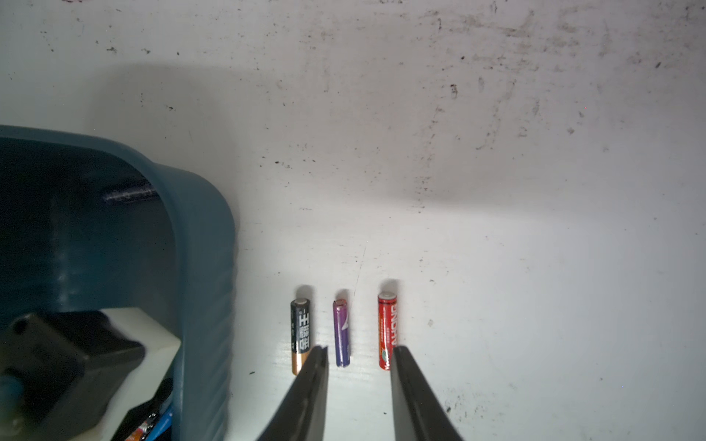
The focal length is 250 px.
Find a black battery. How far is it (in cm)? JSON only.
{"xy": [300, 331], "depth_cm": 17.1}
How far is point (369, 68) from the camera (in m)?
0.168
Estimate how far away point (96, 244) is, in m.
0.186
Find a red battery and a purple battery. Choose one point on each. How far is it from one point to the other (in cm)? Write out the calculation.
Red battery: pixel (387, 327), depth ≈ 16.7 cm
Purple battery: pixel (341, 331), depth ≈ 17.3 cm
Offset across the image ≈ 3.2 cm
Depth offset = 17.3 − 16.7 = 0.6 cm
Distance = √(offset across the image² + depth offset²) = √(3.2² + 0.6²) = 3.3 cm
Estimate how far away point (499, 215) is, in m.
0.170
